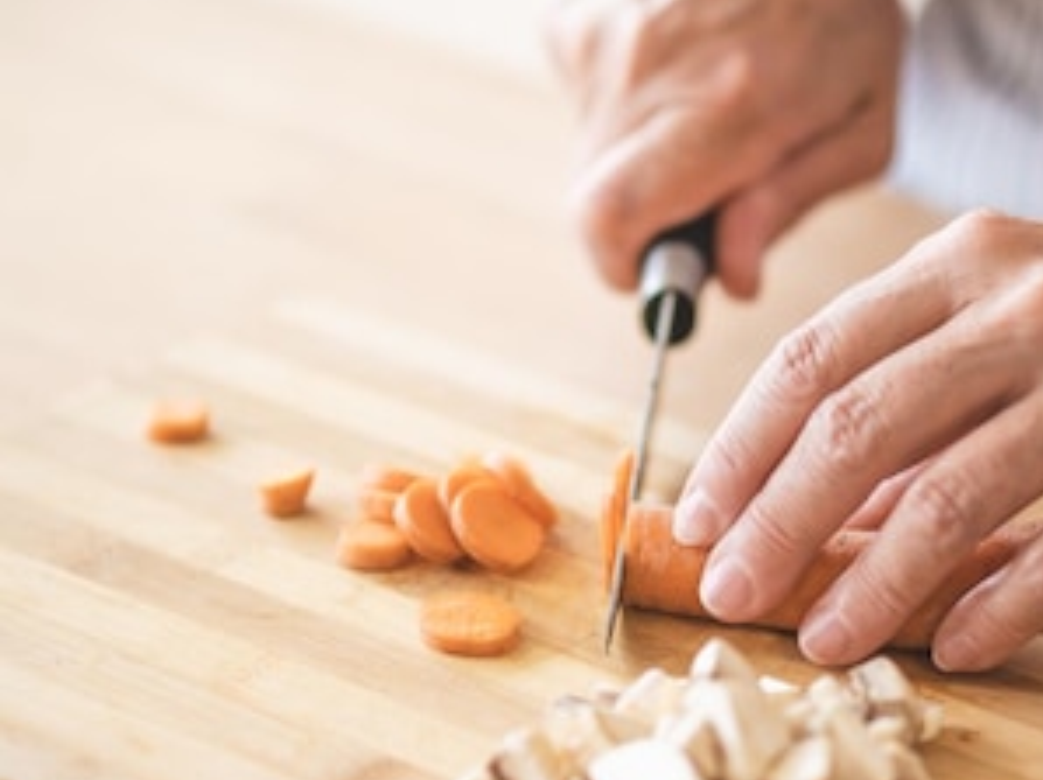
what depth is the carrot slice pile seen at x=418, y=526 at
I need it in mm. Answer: Maybe 1203 millimeters.
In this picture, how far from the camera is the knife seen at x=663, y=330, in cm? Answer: Somewhere near 130.8 centimeters.
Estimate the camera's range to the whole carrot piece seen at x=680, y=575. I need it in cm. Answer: Around 118.2 centimeters.
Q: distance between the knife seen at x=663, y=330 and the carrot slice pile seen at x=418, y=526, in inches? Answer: It's about 5.3 inches.
